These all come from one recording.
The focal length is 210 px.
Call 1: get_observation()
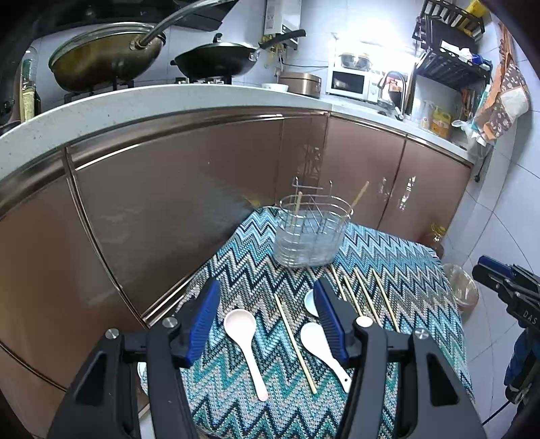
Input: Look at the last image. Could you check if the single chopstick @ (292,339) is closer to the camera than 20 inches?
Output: Yes
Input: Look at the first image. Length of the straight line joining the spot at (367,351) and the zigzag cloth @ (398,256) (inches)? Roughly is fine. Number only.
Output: 21
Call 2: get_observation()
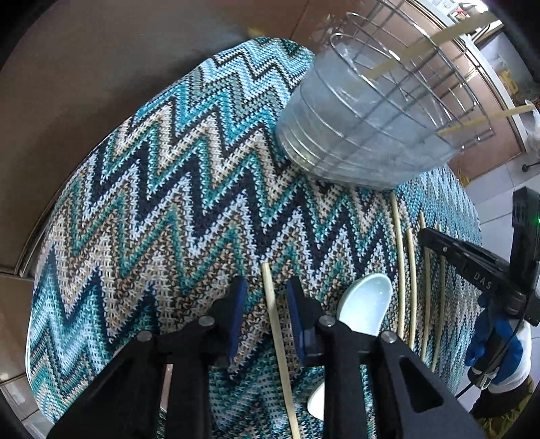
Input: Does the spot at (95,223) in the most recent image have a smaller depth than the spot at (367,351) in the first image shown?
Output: No
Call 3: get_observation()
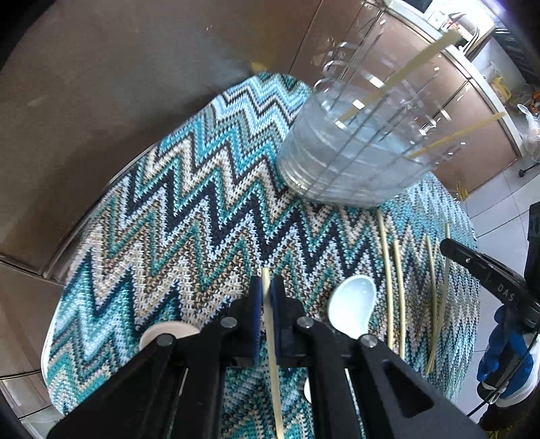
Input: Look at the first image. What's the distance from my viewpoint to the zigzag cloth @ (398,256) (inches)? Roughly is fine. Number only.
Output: 19
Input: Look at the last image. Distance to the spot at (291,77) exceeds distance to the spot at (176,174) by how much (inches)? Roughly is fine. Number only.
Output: 4
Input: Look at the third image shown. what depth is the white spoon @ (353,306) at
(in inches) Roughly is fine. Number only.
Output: 6
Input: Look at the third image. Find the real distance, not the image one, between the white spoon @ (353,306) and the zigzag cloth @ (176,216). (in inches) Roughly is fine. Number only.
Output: 6
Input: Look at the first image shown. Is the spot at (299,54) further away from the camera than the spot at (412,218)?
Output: Yes
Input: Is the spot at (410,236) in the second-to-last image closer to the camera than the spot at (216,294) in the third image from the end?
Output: No
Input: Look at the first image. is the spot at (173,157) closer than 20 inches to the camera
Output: Yes
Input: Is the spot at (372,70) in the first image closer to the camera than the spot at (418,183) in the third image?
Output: No
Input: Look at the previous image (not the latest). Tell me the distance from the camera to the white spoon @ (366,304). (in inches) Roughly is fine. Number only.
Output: 5
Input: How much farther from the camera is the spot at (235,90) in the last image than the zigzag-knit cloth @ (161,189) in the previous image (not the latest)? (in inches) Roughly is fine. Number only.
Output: 4
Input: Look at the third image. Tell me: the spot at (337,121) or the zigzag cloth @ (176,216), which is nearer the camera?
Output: spot at (337,121)
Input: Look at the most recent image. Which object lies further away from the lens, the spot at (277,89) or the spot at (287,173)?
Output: spot at (277,89)
